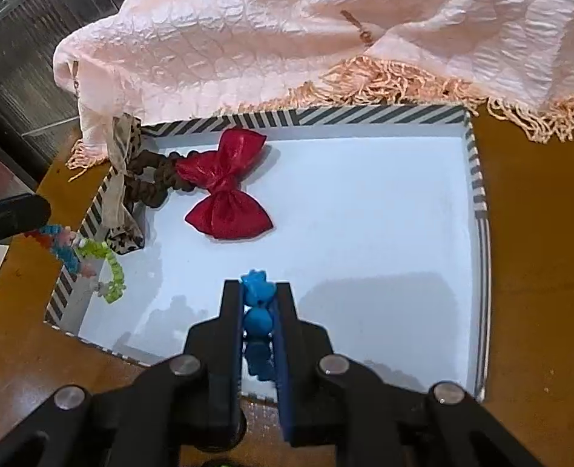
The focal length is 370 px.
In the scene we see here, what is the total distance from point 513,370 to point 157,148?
0.39 metres

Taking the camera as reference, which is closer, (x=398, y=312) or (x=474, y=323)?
(x=474, y=323)

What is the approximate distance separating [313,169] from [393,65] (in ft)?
0.45

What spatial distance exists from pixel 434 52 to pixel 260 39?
0.18 m

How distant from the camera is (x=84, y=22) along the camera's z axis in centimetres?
67.2

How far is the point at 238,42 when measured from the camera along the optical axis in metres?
0.36

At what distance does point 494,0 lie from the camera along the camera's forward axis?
0.734ft

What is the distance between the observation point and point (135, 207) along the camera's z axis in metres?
0.35

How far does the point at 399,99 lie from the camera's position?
32.6cm

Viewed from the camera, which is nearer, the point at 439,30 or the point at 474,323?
the point at 474,323

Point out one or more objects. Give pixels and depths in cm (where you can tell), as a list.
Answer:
- beige leopard-print ribbon (121, 201): 30.7 cm
- pink fringed cloth (388, 1): 29.3 cm
- red bow (227, 186): 30.7 cm
- blue bead bracelet (257, 304)
- multicoloured bead bracelet (91, 261)

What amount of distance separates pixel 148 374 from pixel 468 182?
257mm

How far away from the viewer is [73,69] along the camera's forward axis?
37.8 centimetres

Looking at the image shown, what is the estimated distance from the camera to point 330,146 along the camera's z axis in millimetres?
320

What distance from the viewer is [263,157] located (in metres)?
0.34

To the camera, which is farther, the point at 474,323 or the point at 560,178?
the point at 560,178

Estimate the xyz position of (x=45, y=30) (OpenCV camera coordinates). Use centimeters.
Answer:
(-61.0, -50.9, 69.3)

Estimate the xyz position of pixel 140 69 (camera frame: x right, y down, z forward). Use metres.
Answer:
(-0.187, -0.211, 0.420)
